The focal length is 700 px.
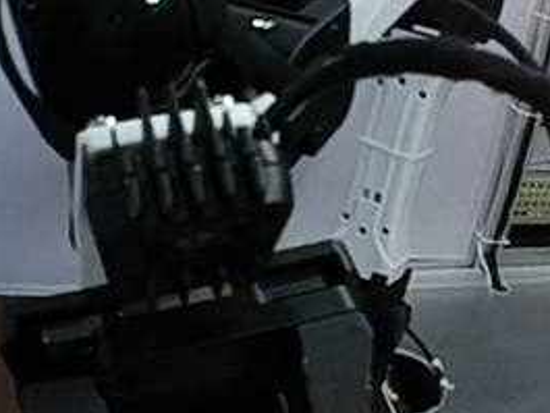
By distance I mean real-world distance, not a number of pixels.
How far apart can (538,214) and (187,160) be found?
0.943 meters

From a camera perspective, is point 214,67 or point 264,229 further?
point 214,67

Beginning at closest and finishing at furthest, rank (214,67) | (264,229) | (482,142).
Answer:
(264,229)
(214,67)
(482,142)

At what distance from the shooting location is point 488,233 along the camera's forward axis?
2.773 ft

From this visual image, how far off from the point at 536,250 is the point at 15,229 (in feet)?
2.235

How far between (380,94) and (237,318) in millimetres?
363

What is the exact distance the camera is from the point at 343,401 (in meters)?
0.170

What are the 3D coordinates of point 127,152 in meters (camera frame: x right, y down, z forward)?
(-0.025, -0.009, 0.116)

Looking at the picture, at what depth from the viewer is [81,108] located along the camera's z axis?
0.671ft

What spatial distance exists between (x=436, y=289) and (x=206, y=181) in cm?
74.0

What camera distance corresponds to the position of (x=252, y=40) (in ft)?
0.867

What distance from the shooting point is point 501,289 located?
2.731 feet

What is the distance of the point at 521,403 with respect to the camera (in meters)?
0.648

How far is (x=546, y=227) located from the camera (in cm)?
99.0

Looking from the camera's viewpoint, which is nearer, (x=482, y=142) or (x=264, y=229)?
(x=264, y=229)

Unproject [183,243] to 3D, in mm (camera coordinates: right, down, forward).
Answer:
(-17, 7, 127)

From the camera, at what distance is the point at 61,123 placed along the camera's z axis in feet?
0.699

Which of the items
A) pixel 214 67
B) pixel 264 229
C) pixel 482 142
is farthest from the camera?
pixel 482 142

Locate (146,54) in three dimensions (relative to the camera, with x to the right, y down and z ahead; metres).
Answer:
(-0.038, -0.045, 0.201)

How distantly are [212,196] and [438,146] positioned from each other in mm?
707

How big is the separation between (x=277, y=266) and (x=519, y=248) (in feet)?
2.680

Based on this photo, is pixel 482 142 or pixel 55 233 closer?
pixel 55 233

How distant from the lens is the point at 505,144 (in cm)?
79.7
